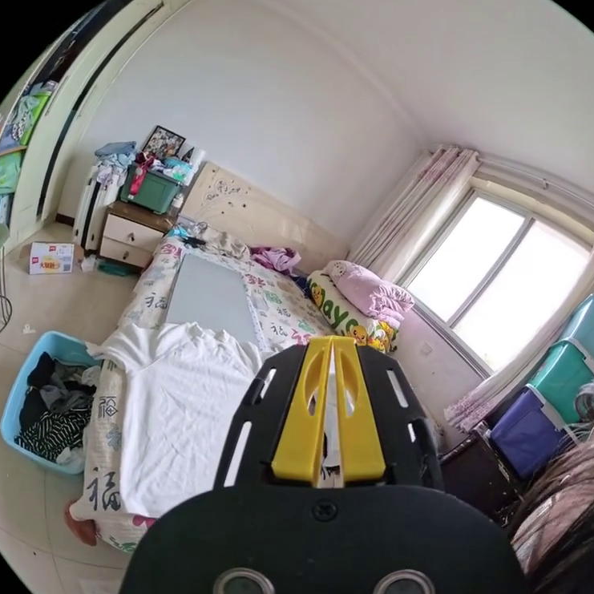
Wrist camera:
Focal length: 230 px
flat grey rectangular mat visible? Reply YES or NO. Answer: YES
